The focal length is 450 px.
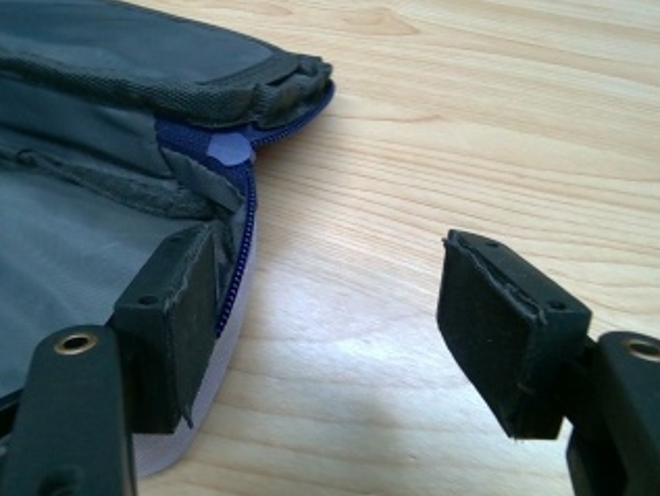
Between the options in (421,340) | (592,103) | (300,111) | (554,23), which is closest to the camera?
(421,340)

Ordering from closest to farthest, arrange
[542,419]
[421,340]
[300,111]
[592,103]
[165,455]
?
[542,419] → [165,455] → [421,340] → [300,111] → [592,103]

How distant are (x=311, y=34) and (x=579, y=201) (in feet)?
0.480

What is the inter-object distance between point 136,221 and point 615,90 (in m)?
0.220

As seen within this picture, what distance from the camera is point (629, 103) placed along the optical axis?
21.6 centimetres

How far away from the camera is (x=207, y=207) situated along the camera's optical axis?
6.36 inches

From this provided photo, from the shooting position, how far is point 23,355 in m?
0.119

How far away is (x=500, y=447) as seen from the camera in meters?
0.132

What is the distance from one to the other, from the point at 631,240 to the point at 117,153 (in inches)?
7.50

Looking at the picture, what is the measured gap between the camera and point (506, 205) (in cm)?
17.9

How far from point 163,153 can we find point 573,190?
0.514 feet

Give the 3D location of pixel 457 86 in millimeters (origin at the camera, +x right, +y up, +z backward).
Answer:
(58, 74, -214)

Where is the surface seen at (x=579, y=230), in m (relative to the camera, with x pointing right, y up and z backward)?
(0.092, 0.007, -0.175)

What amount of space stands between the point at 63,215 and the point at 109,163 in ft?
0.083

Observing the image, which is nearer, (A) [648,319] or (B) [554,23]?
(A) [648,319]

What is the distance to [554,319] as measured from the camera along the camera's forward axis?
7.3cm

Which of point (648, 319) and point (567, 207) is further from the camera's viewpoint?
point (567, 207)

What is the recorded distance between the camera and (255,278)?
153 mm

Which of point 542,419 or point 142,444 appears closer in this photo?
point 542,419

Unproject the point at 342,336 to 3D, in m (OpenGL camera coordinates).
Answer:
(0.004, -0.028, -0.145)

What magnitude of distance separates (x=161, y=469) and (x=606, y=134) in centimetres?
21.4

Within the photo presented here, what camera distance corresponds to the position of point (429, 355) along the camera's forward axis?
0.144m

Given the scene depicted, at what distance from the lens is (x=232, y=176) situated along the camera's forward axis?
0.480ft
